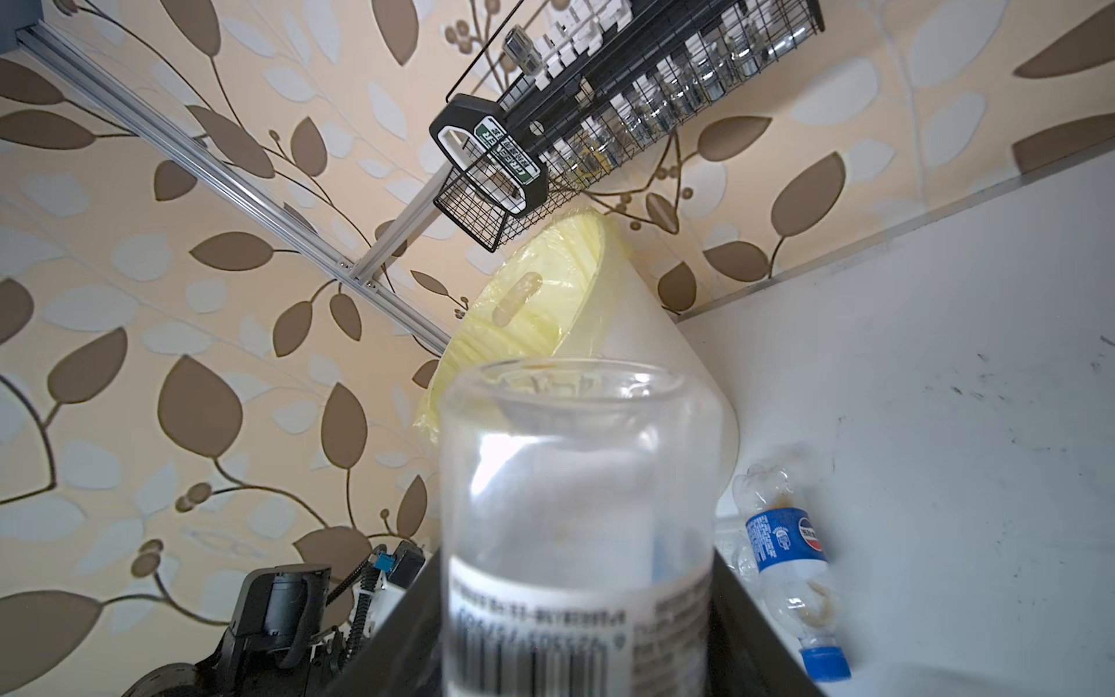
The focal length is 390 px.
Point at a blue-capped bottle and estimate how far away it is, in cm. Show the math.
Position in the image: (795, 584)
Opposite edges: (759, 584), (828, 565)
Span in the image = sqrt((828 - 759)**2 + (584 - 565)**2) = 72 px
True span ~ 5.8 cm
Distance from the camera = focal length * true span / span in the image = 390 * 5.8 / 72 = 31.4 cm
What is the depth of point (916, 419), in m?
0.372
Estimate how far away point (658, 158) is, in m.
0.517
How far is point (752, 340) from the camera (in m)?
0.551
